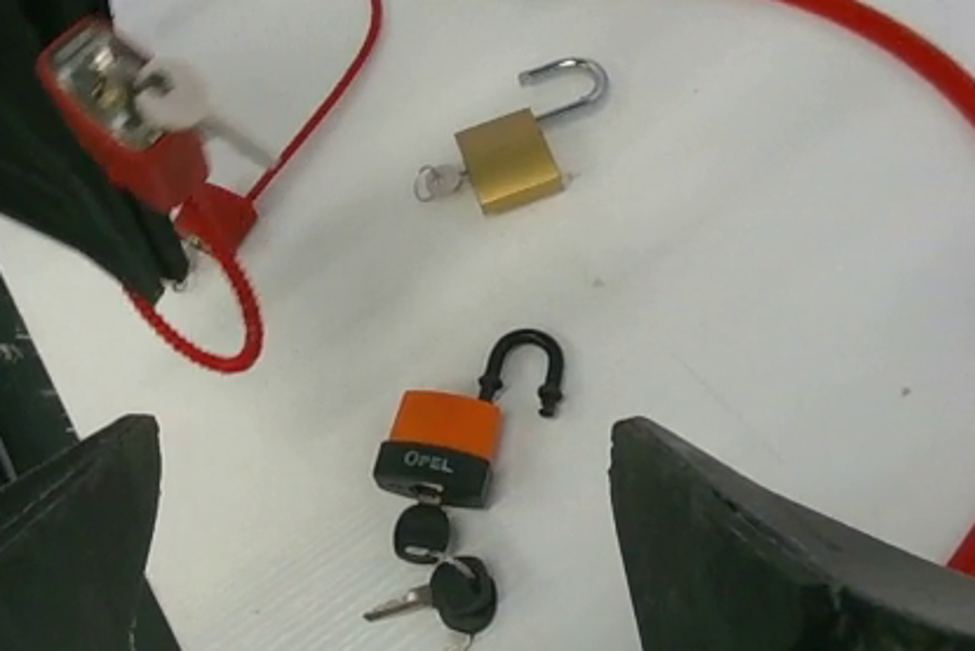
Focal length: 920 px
If the left side of the image is trimmed away right up to the gripper, is the red lock at (90, 69) removed?
A) no
B) yes
B)
Nudge the brass padlock at (513, 172) a little rightward in the picture: are the red lock at (90, 69) and the brass padlock at (513, 172) then closer together or further apart?
A) further apart
B) closer together
A)
If the gripper moves left in the camera's view, relative to the brass padlock at (513, 172) is it heading toward it or away from it?
A) toward it
B) away from it
B)
